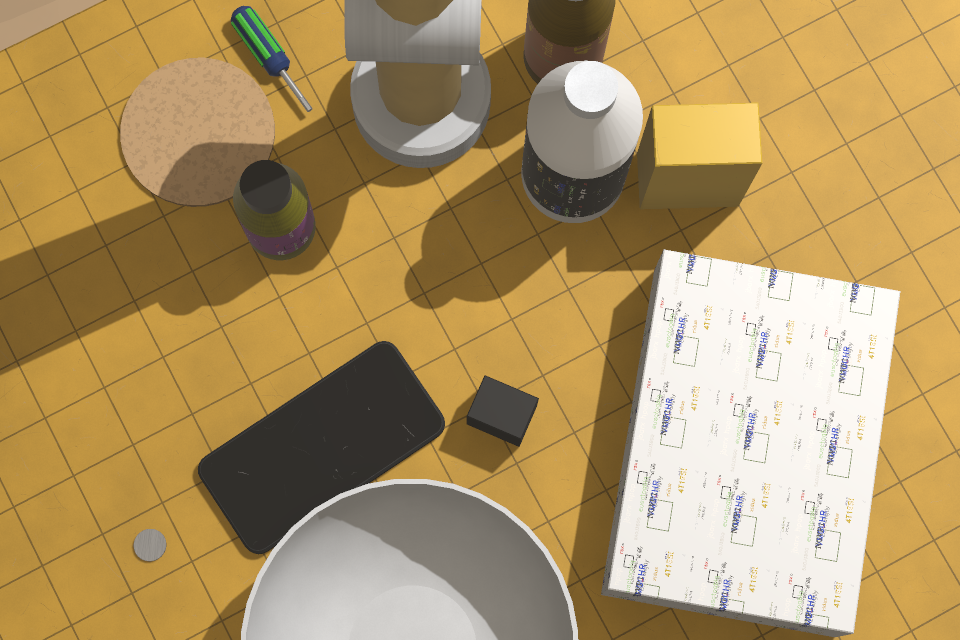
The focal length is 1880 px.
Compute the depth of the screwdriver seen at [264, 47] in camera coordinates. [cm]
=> 121.7 cm.
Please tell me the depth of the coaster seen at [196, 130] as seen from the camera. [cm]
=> That's 121.9 cm.
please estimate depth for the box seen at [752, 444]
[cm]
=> Around 112.7 cm.
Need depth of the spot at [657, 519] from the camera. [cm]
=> That's 111.7 cm.
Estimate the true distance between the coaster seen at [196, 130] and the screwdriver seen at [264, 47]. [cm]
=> It's about 7.0 cm.
